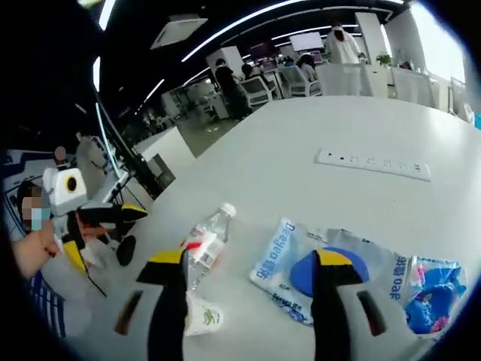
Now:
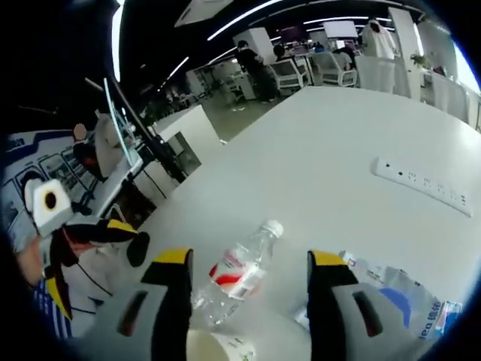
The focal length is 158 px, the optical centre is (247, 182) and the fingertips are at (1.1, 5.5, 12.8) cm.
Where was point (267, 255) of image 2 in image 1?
[223, 229]
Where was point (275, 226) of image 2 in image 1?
[229, 208]
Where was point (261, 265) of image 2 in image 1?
[220, 236]
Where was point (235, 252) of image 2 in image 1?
[199, 227]
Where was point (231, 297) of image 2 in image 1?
[197, 262]
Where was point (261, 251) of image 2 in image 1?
[218, 225]
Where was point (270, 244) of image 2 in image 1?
[226, 222]
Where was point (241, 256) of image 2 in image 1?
[203, 229]
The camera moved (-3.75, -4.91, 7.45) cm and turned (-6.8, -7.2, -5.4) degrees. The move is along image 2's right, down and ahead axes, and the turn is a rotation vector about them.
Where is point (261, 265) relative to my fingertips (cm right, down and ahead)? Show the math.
In image 1: (220, 236)
Lens distortion: too large to triangulate
Depth: about 17.2 cm
Right of the camera: about 1.7 cm
Down from the camera: about 10.1 cm
From the fingertips = (right, down, depth) - fingertips = (1.7, 10.1, 17.2) - (1.1, 5.5, 12.8) = (0.6, 4.6, 4.4) cm
Between the fingers? no
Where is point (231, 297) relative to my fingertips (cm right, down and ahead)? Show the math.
In image 1: (197, 262)
Lens distortion: too large to triangulate
Depth: about 14.7 cm
Right of the camera: about -1.9 cm
Down from the camera: about 13.4 cm
From the fingertips = (right, down, depth) - fingertips = (-1.9, 13.4, 14.7) - (1.1, 5.5, 12.8) = (-3.0, 7.9, 1.9) cm
Between the fingers? no
